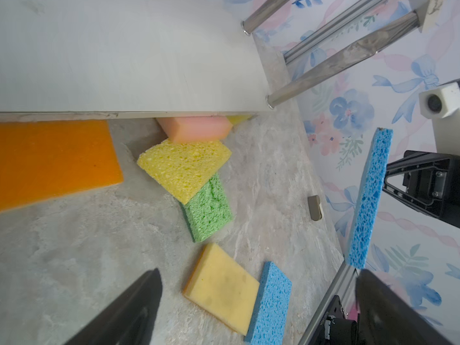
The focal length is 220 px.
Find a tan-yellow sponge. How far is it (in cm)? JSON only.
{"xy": [182, 165], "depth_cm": 28.2}
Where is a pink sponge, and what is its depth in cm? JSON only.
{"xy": [184, 129], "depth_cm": 28.7}
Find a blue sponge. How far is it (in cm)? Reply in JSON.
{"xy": [372, 178], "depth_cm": 19.2}
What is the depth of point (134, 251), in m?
0.248
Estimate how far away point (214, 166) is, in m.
0.312
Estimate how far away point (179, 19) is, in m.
0.315
